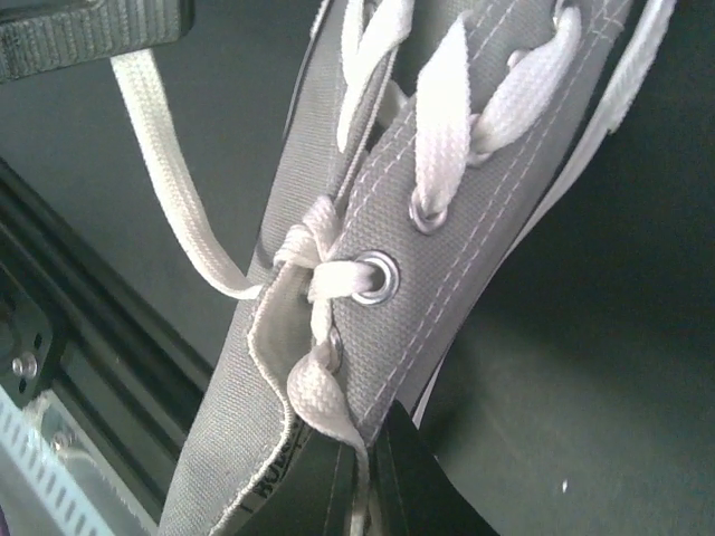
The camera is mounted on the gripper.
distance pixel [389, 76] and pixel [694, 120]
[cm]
9.2

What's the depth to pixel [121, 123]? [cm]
22.2

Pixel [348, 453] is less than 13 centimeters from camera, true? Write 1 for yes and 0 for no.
1

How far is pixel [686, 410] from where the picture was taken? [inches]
4.9

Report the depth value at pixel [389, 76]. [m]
0.086

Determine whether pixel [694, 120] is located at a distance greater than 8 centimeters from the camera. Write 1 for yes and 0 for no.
1

